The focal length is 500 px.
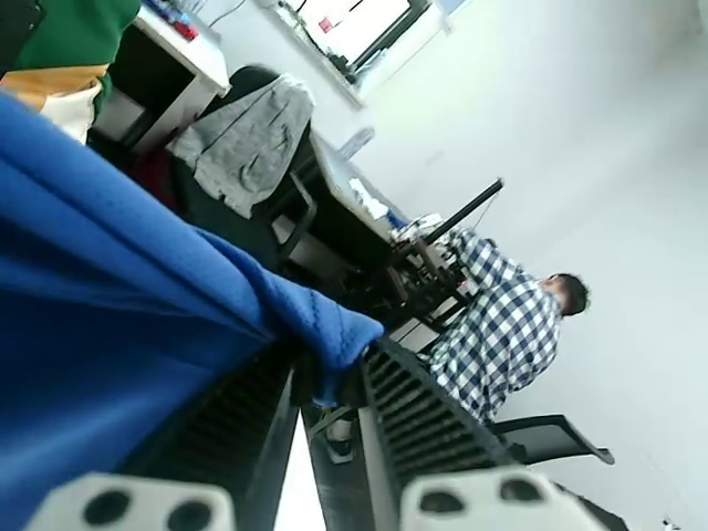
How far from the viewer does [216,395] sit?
0.10m

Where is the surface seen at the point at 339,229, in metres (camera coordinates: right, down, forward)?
(-0.121, -0.159, 2.172)

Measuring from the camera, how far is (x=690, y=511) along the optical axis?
1897mm

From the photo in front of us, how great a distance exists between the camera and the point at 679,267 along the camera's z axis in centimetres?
225.9

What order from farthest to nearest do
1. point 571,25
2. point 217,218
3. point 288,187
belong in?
1. point 571,25
2. point 288,187
3. point 217,218

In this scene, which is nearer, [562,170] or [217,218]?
[217,218]

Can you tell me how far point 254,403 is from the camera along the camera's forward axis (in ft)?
0.33

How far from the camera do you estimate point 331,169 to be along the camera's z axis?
2.01 meters

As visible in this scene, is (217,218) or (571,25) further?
(571,25)

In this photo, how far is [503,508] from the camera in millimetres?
71

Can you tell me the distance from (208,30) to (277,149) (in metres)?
0.60

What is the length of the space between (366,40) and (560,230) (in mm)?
1391

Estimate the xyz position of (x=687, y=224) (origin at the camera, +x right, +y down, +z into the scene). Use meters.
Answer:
(1.484, -0.194, 2.316)

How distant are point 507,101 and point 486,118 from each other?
138 mm

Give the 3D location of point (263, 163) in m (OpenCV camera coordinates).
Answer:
(-0.400, -0.400, 1.939)

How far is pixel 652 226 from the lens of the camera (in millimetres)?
2404

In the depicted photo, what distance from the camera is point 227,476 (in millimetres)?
82

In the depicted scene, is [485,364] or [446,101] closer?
[485,364]

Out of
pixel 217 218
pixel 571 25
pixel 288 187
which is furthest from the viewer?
pixel 571 25

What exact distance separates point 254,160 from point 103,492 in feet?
6.38

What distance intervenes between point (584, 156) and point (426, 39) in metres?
1.06

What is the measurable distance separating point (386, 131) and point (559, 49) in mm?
968

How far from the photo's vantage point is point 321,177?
6.702ft
